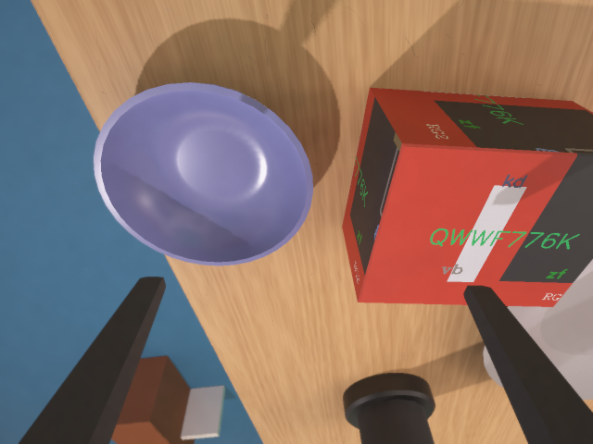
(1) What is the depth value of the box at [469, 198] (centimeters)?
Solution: The box at [469, 198] sits about 14.0 cm away.
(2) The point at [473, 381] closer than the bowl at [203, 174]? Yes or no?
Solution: no
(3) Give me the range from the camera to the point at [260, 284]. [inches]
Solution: That's 10.2 in.
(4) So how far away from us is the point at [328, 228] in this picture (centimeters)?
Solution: I'd estimate 22.7 cm.
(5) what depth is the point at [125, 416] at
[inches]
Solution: Close to 58.3 in.
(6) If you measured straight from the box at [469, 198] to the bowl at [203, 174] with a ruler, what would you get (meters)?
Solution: Around 0.132 m.
